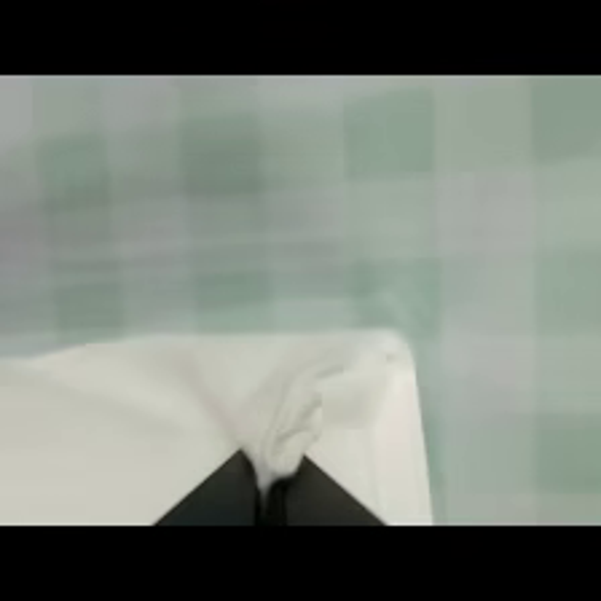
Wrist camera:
Q1. Find the distance between pixel (430, 277) and the camera. Use centimeters.
A1. That's 28.7cm.

Q2. Measure pixel (508, 105) to pixel (269, 178), straight line. Use centimeters.
A2. 11.0cm or so.

Q3. Pick the farther one: pixel (60, 366) or pixel (508, 105).
A3. Pixel (60, 366) is further.

Q4. Find the distance between pixel (344, 385) and the camera. Use centimeters.
A4. 30.0cm from the camera.

Q5. Less than 40cm from the camera: is that where pixel (269, 178) is?
A5. yes

Q6. Could you work out the distance between pixel (60, 366) and pixel (264, 296) in centimeters?
A6. I'd say 11.9cm.

Q7. Range to pixel (264, 296) in centimeters?
A7. Estimated at 30.5cm.

Q8. Is pixel (89, 299) less than 80cm from the camera?
A8. yes

